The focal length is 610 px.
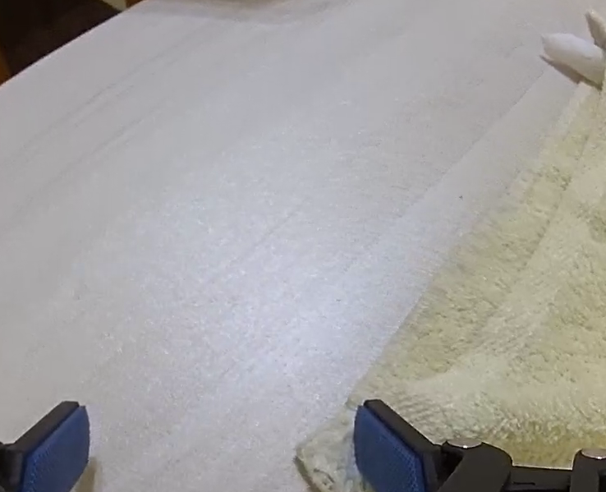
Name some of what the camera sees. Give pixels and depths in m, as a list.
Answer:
- white tag (574, 53): 0.261 m
- light wooden table (135, 218): 0.208 m

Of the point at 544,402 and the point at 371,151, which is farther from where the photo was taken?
the point at 371,151

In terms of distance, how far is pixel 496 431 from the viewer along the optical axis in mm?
147

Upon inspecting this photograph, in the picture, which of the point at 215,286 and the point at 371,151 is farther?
the point at 371,151

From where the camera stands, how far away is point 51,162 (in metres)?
0.223

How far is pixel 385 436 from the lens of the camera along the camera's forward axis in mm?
120

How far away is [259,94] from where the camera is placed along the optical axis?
0.247 metres

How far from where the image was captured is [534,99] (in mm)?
250

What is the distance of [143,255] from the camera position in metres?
0.199

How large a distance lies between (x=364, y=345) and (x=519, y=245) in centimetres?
6.6

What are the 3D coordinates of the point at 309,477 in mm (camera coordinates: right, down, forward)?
(3, 63, 159)

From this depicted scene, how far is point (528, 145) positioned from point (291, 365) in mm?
132

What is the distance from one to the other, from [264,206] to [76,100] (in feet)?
0.329

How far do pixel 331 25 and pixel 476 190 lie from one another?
4.46 inches

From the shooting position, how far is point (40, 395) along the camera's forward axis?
168mm

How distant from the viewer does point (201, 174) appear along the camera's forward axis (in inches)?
8.68

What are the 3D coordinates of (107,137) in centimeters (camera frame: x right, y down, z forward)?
(-7.6, -4.3, 23.1)

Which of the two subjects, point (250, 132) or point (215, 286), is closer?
point (215, 286)
